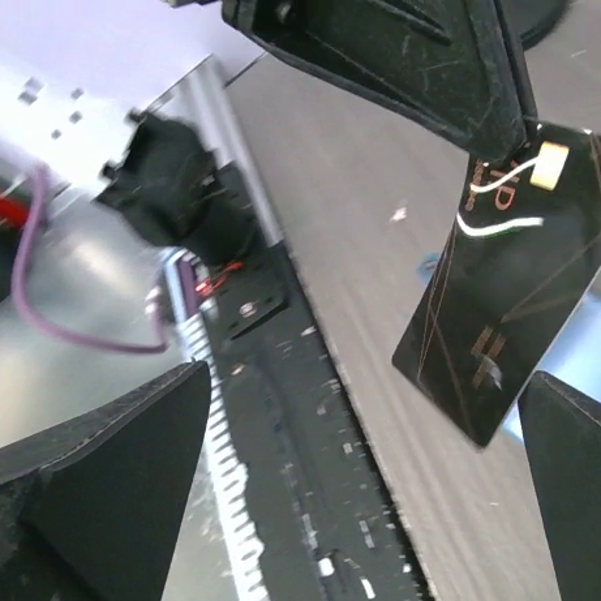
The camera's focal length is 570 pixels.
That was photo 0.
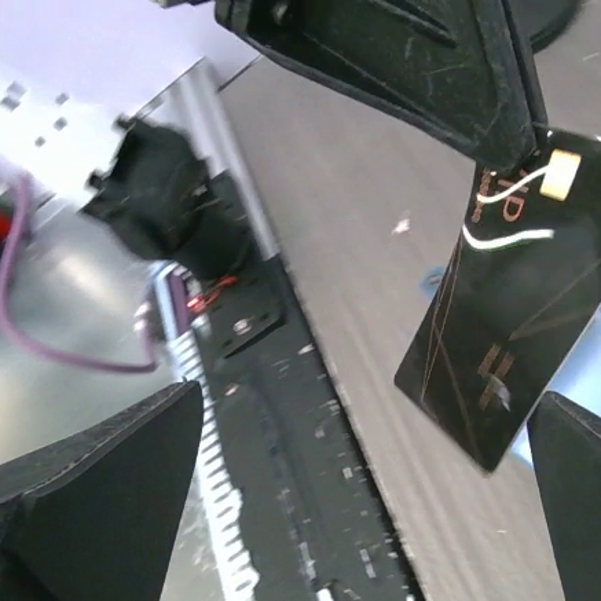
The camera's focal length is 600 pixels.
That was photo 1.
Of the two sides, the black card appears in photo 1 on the right.
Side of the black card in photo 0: right.
